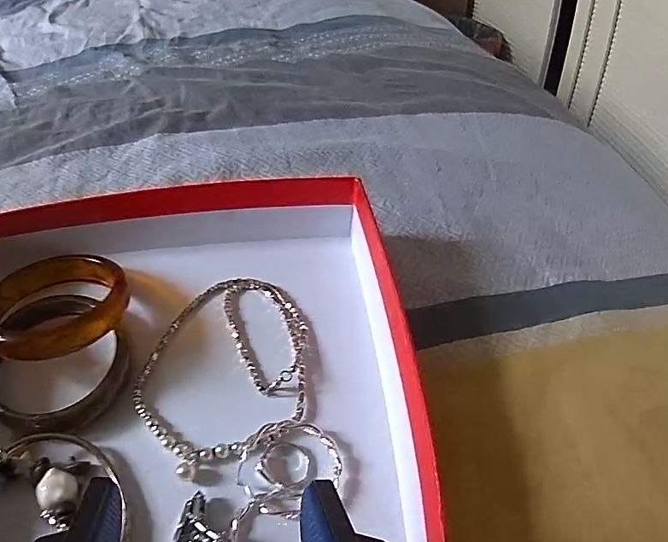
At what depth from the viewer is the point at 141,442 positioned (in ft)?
0.629

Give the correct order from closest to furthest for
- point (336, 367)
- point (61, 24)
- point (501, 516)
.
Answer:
point (501, 516) < point (336, 367) < point (61, 24)

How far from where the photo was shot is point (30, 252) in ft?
0.814

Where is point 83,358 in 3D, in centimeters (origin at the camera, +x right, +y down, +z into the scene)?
(-11.2, 3.8, 21.5)

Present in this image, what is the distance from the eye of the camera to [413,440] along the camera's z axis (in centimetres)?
18.0

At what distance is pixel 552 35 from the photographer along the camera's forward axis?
1.230m

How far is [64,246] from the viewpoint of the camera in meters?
0.252

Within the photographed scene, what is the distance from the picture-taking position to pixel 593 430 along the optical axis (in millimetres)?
208

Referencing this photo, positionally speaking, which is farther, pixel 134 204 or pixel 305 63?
pixel 305 63

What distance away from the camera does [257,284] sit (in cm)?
25.2

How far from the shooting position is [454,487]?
18.7 cm

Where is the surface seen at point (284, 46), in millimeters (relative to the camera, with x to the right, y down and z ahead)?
(-39, -231, 506)

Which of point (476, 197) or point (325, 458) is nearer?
point (325, 458)

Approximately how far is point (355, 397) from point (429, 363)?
38 mm

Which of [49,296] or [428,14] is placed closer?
[49,296]

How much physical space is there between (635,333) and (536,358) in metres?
0.075

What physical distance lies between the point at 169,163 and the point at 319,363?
173mm

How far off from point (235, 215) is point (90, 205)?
0.073m

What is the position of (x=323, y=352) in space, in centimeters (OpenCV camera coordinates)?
(-0.4, 3.5, 23.0)

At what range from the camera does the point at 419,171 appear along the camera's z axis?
33.3 cm

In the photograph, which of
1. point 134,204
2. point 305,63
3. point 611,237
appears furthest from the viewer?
point 305,63

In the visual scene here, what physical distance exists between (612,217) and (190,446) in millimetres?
311

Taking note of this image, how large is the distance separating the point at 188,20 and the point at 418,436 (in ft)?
1.905
